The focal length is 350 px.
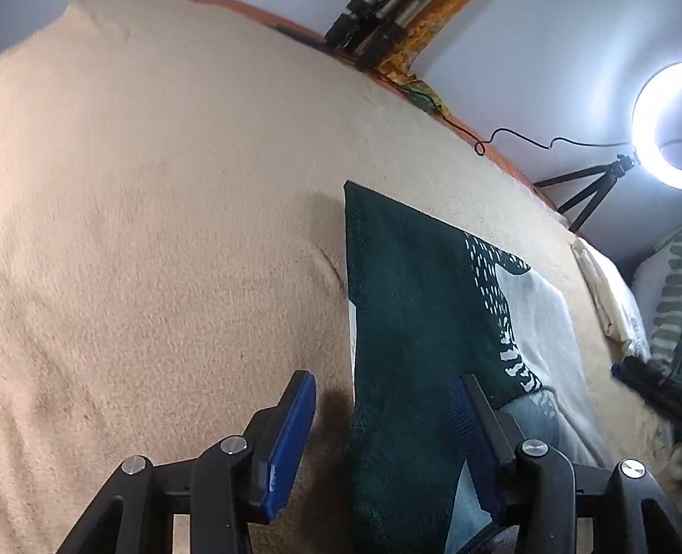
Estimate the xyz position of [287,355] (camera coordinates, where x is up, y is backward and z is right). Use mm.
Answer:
(-33, -144, -23)

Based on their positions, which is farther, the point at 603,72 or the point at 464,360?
the point at 603,72

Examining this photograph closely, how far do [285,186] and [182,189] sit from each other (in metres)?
0.06

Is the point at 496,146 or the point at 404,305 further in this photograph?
the point at 496,146

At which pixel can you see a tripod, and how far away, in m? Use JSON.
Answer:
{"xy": [597, 185], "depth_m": 0.520}

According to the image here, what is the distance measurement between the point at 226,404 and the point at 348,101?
0.898 feet

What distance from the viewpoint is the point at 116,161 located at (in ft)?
0.46

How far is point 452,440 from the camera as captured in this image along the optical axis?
5.54 inches

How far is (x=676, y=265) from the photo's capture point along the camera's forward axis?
644 mm

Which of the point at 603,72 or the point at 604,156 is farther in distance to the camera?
the point at 604,156

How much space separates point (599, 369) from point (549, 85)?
435 millimetres

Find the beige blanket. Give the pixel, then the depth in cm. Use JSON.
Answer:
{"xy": [120, 234], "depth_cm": 12.7}

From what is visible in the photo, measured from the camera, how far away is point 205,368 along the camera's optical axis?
0.402 feet

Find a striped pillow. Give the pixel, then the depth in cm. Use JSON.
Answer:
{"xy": [677, 285], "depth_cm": 63.8}

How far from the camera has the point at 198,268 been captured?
0.464 feet

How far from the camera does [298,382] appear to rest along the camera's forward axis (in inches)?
4.23

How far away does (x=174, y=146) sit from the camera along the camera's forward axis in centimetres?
16.3

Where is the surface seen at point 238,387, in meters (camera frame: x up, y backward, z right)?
(-0.042, -0.126, -0.040)

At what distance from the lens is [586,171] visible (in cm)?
52.6

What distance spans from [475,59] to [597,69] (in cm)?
21.7
